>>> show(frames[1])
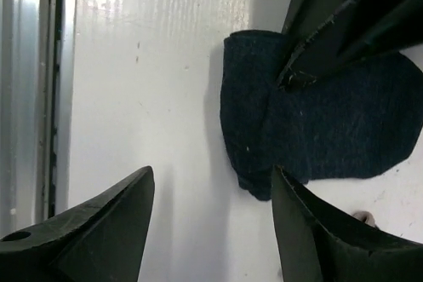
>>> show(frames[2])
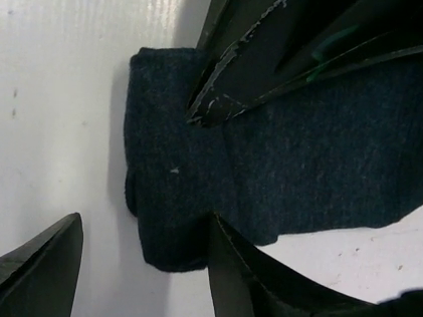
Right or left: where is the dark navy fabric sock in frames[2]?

Right

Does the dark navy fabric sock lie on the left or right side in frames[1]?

Right

